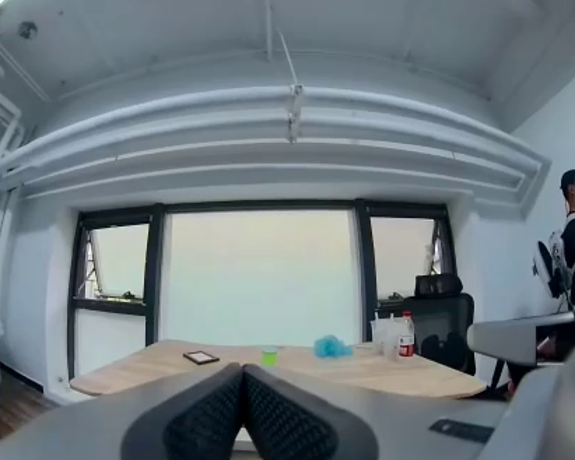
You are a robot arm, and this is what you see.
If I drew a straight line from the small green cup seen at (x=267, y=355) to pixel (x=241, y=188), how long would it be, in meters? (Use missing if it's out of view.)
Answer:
About 1.06 metres
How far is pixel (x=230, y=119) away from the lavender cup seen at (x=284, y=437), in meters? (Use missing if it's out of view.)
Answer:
missing
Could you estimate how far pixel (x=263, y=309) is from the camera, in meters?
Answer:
About 1.45 metres
